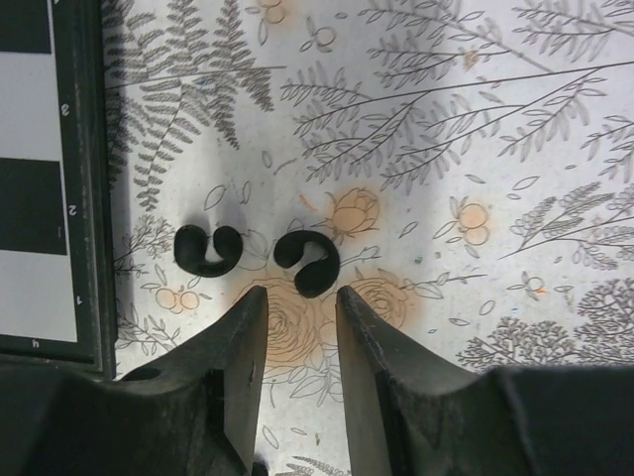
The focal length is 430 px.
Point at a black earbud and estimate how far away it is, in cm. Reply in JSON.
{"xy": [189, 238], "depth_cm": 16.3}
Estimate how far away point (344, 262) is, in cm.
17.1
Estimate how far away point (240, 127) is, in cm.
16.3
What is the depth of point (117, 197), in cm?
17.5
